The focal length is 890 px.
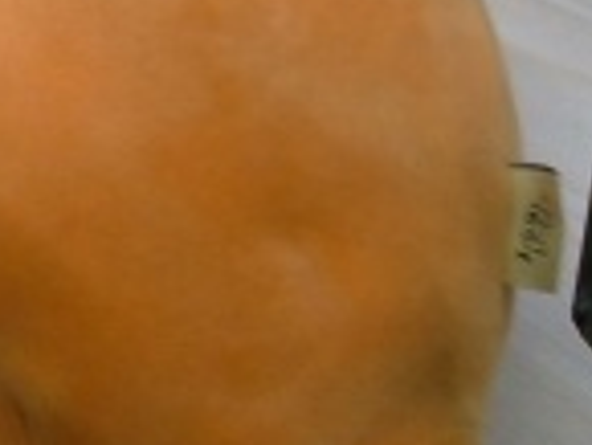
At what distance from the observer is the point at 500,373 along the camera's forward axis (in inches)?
7.47

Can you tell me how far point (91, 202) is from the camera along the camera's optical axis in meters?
0.10

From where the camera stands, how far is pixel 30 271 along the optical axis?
0.10 m

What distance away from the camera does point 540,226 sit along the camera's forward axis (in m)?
0.15

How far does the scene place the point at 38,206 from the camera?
97 mm

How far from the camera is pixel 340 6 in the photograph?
0.12m

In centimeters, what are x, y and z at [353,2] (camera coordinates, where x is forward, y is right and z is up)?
(11.7, 0.7, 2.9)

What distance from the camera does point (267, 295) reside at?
107 millimetres

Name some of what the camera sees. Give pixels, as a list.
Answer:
- orange plush toy (165, 177)

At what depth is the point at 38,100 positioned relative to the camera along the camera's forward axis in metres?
0.10

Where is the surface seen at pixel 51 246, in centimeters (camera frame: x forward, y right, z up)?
(9.8, -2.8, -0.3)
